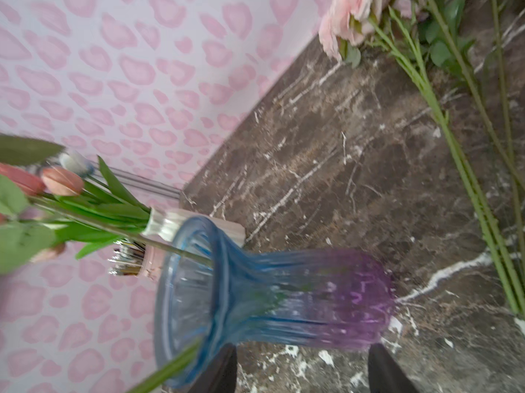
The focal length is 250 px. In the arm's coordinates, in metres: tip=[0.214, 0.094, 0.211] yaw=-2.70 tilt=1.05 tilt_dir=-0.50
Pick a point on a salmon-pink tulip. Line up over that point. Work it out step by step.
Salmon-pink tulip: pixel (65, 183)
Where the gripper would land: (459, 326)
Offset right in the picture ≈ -0.331 m
Offset up in the picture ≈ 0.147 m
Picture right, in the arm's axes = (cos(yaw), sin(yaw)) = (cos(-2.70), sin(-2.70)) = (-0.904, -0.427)
Picture up, in the arm's axes = (-sin(yaw), cos(yaw)) = (0.427, -0.904)
Move = offset right × picture right + offset up × picture up = -0.331 × (-0.904, -0.427) + 0.147 × (0.427, -0.904) = (0.362, 0.008) m
Goal = tip + move = (0.214, 0.094) + (0.362, 0.008) = (0.576, 0.102) m
Length of the move = √(0.362² + 0.008²) = 0.362 m
Lined up before the move (within 0.02 m)? 0.362 ≥ 0.02, so no
